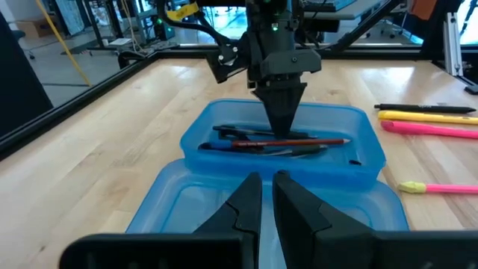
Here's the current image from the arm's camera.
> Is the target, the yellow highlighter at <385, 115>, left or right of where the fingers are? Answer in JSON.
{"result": "right"}
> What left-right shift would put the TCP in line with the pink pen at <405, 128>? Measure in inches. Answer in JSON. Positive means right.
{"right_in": 9}
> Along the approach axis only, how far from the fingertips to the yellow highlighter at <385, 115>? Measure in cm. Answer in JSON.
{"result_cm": 27}
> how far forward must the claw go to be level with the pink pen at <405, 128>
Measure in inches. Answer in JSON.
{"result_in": 9}
